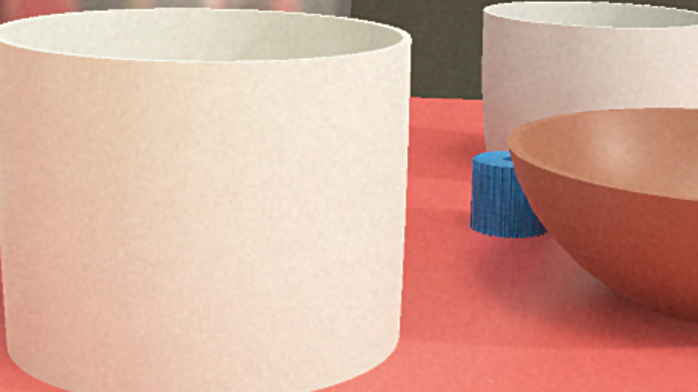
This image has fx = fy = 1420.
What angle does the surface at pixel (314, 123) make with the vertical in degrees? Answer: 0
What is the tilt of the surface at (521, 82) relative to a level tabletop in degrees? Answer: 88
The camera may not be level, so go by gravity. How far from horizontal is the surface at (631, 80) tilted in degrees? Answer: 89
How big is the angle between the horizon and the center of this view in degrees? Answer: 14
